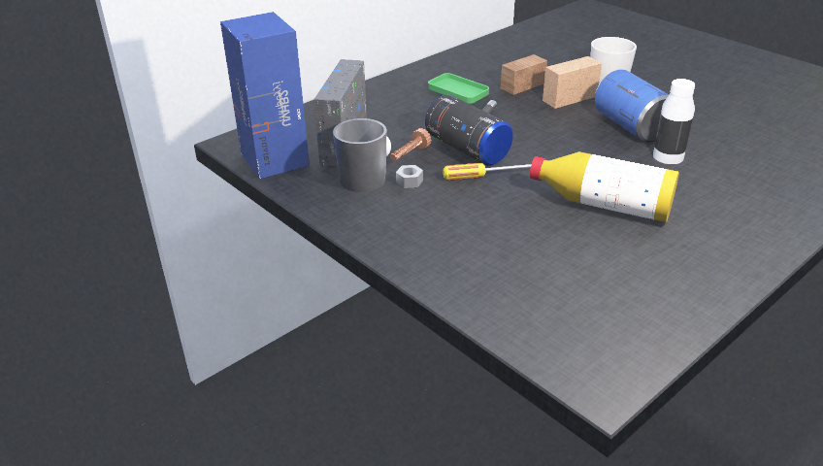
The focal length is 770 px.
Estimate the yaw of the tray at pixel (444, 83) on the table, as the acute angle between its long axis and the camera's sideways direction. 42°
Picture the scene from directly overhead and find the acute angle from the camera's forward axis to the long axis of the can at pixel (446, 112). 39°
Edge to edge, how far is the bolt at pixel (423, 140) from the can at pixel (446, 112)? 0.3 in
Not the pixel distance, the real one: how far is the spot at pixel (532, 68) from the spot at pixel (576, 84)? 3.3 in
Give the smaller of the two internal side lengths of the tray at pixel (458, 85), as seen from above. 2.0 in
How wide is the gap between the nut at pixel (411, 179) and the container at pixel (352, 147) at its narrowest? 0.6 in
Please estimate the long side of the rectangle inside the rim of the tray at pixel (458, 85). 3.6 in
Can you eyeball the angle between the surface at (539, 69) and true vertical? 1°
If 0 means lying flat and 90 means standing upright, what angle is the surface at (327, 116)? 90°
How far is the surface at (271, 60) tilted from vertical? 0°
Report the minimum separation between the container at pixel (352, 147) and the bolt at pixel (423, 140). 0.9 in
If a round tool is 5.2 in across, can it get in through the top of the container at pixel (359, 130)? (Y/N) N
